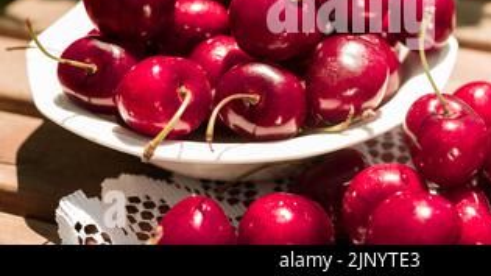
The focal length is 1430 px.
What's the minimum gripper opening that fits around the ripe red cherry at pixel [91, 70]?
2.0cm
Teleop here, how wide is the dark red cherry at pixel [164, 99] so I can set the jaws?
1. 0.6cm 2. 2.7cm 3. 1.2cm
2
